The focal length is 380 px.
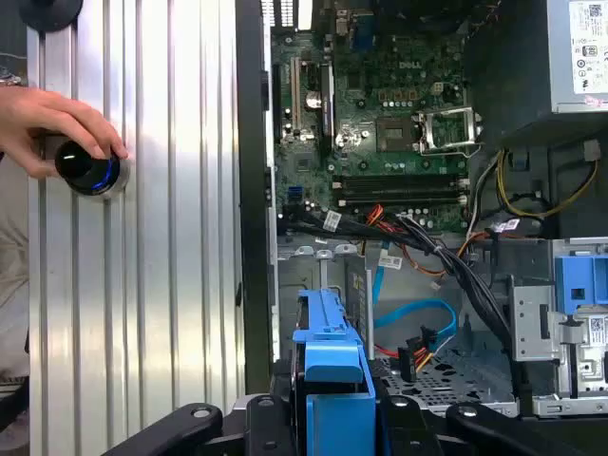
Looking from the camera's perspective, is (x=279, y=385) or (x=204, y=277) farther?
(x=204, y=277)

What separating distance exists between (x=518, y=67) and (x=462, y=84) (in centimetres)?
10.1

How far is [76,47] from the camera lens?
18.55 inches

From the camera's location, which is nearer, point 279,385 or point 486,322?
point 279,385

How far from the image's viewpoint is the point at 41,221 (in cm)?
46.2

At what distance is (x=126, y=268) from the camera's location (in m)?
0.461

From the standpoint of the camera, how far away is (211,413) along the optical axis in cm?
10.5

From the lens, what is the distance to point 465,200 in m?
0.443

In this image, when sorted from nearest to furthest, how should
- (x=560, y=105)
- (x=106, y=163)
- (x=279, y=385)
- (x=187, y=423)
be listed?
(x=187, y=423), (x=279, y=385), (x=560, y=105), (x=106, y=163)

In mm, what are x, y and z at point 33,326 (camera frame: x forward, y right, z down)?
(455, -327, 115)

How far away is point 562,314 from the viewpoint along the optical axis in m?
0.303

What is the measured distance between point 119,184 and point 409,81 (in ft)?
1.214

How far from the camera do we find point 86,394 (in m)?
0.454

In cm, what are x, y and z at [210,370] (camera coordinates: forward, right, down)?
(46.0, -11.2, 16.9)

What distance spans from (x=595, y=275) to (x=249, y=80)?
0.311m

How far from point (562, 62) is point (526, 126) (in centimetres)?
5.8

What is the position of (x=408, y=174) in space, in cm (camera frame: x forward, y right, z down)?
(44.6, 12.6, -6.9)

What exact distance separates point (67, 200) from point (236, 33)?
316 millimetres

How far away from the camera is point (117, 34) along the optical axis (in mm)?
469

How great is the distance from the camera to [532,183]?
45.9cm

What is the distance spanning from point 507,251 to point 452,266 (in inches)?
2.12

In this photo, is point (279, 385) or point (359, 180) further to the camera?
point (359, 180)

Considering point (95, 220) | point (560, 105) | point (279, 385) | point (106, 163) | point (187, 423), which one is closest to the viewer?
point (187, 423)
